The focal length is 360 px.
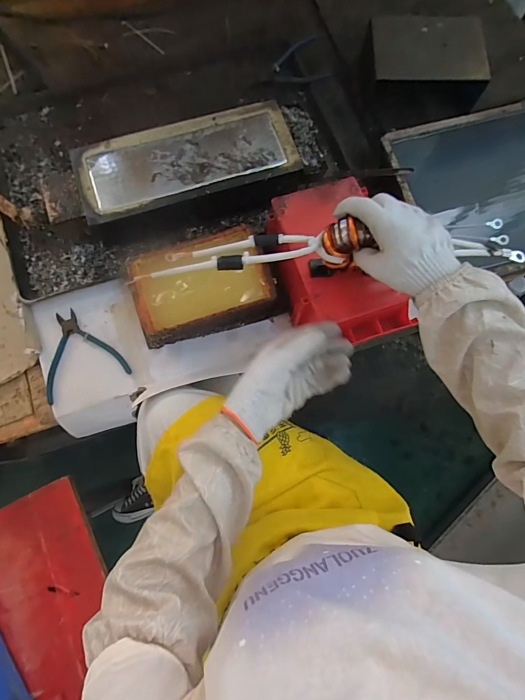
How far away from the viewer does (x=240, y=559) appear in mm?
424

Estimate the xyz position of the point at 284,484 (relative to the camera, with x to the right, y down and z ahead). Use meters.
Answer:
(0.029, 0.180, 0.486)

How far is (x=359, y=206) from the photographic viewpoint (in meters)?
0.391

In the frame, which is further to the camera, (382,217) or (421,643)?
(382,217)

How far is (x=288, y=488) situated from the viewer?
0.484m

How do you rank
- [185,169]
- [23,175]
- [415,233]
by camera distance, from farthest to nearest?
[23,175]
[185,169]
[415,233]

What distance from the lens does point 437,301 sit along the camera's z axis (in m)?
0.357

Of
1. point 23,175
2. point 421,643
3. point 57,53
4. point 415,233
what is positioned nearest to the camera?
point 421,643

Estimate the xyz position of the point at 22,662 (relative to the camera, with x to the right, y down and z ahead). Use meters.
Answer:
(-0.355, 0.461, 0.535)

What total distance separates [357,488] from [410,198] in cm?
46.1

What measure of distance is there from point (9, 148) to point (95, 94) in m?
0.192

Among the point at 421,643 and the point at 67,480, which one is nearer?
the point at 421,643

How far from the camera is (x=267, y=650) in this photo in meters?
0.224

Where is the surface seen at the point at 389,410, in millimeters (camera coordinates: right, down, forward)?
(488, 233, 1390)

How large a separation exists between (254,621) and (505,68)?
1.093 metres

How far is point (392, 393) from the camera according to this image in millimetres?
1395

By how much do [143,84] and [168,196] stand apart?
33.4 cm

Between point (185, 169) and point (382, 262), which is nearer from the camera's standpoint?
point (382, 262)

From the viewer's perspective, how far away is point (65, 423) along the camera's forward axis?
1.840 feet

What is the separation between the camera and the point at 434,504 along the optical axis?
4.239 feet

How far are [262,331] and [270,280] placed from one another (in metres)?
0.089

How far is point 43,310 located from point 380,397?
3.852 ft

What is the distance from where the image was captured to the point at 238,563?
0.423 m
